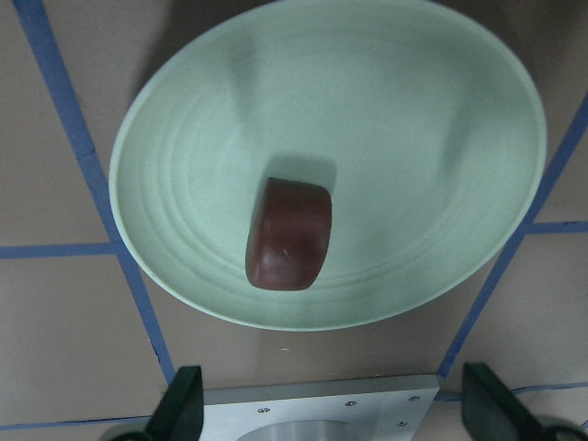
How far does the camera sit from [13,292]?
0.260 metres

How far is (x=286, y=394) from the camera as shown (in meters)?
0.377

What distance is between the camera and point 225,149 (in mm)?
198

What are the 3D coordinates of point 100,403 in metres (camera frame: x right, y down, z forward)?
(-0.175, 0.164, 0.377)

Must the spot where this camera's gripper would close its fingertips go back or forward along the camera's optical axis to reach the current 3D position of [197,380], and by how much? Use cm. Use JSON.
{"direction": "back", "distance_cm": 2.2}

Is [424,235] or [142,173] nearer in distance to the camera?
[142,173]

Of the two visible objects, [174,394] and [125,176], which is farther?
[125,176]

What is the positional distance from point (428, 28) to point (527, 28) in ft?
0.167

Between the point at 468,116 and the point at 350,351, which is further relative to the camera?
the point at 350,351

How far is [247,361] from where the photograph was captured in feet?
1.132

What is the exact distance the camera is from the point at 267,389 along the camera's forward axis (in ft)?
1.243

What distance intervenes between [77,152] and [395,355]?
28.7 cm

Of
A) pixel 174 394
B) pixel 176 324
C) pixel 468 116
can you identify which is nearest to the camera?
pixel 174 394

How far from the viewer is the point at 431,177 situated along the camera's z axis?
0.221 m

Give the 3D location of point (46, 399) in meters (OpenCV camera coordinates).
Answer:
(-0.216, 0.154, 0.362)

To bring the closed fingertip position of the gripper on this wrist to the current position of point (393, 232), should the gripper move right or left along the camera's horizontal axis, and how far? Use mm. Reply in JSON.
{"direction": "right", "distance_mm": 44}

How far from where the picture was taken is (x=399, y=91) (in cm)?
18.5

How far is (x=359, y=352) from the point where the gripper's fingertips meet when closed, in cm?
20.2

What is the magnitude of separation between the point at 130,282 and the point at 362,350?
192mm

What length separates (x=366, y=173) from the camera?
0.216m

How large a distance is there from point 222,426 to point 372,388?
14.7 cm

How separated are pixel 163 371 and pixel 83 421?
0.414ft

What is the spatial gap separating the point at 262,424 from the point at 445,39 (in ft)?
1.214

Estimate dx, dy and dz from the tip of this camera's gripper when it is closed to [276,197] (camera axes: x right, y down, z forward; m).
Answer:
(-0.022, -0.069, 0.035)

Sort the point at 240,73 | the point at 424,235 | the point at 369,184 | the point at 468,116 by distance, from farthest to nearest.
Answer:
1. the point at 424,235
2. the point at 369,184
3. the point at 468,116
4. the point at 240,73

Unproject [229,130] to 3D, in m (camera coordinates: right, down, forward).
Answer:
(-0.031, -0.040, 0.191)

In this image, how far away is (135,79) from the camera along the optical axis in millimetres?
174
